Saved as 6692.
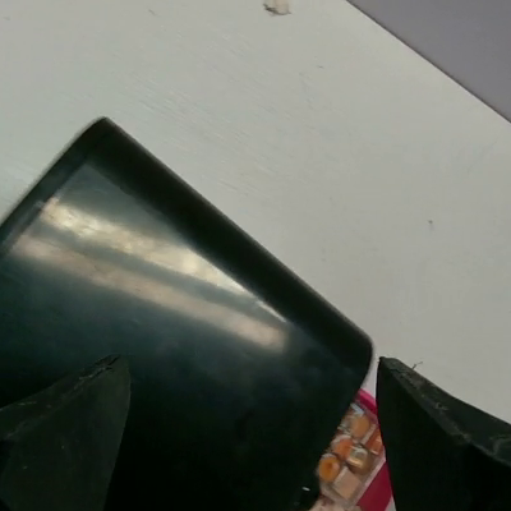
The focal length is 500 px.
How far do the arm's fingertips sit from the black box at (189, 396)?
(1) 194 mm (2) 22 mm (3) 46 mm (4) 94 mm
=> 4
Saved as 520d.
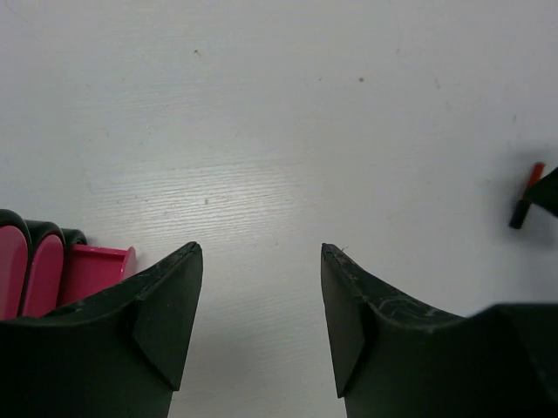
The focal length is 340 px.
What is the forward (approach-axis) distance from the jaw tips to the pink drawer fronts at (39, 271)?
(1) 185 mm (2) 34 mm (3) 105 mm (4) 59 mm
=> 2
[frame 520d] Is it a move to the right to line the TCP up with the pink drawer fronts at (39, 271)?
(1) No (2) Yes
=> 1
